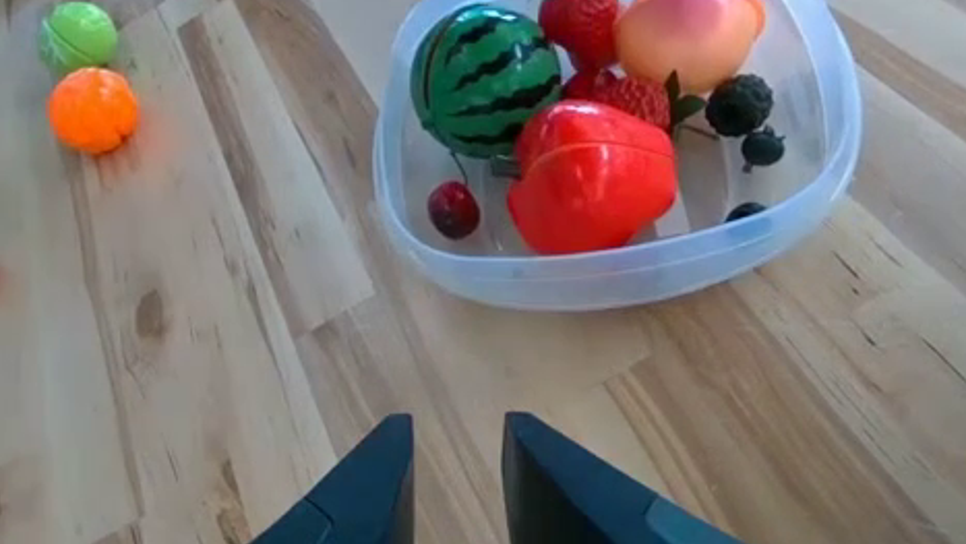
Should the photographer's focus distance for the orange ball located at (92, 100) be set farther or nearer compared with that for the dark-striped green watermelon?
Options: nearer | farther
farther

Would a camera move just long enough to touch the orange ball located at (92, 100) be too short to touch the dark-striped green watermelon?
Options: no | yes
no

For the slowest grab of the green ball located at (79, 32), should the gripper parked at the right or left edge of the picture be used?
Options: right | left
right

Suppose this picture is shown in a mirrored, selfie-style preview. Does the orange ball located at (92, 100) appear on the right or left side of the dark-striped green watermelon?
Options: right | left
right

